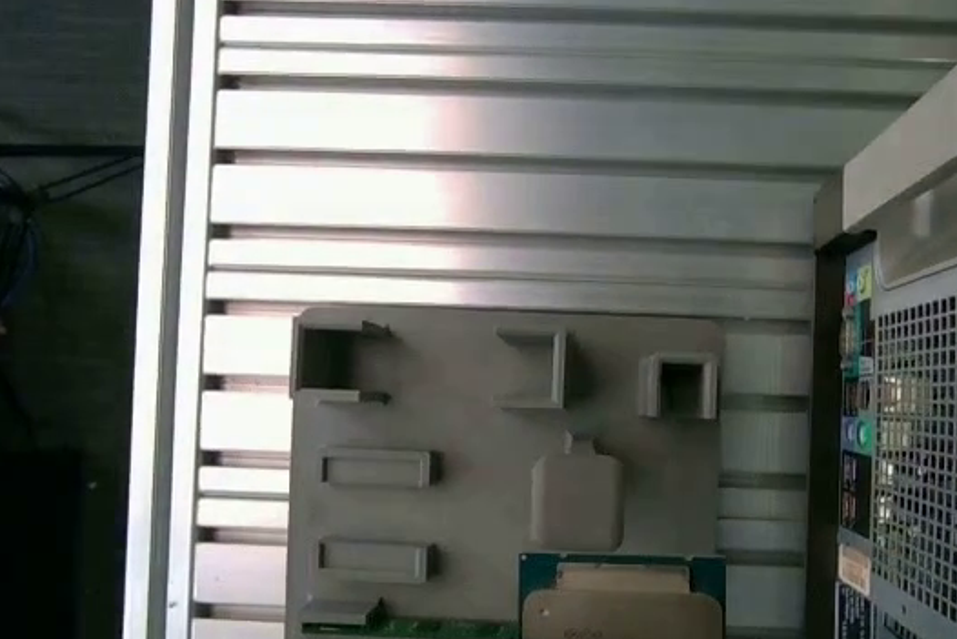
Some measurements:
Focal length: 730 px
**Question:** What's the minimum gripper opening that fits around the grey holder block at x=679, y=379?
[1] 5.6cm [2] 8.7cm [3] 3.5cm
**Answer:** [3]

